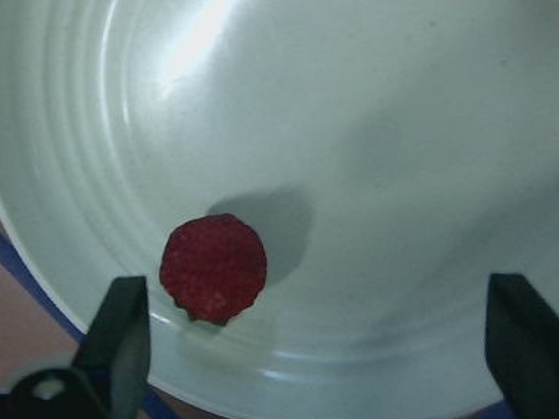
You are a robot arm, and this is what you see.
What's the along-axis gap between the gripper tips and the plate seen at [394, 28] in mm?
44

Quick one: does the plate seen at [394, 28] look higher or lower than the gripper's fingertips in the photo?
higher

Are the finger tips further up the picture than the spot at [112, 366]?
yes

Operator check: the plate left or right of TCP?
right

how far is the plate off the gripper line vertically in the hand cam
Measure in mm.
up 62

